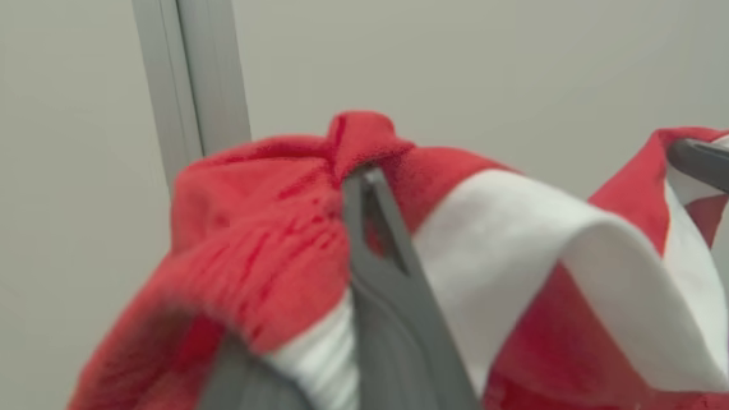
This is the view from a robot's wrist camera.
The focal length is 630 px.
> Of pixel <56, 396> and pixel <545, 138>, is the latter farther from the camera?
yep
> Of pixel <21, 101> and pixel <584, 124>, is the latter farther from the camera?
yep
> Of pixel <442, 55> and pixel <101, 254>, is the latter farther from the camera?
nope
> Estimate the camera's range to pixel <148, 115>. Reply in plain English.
I'd say 0.416 metres.
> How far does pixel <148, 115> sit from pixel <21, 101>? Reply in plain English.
roughly 0.077 metres
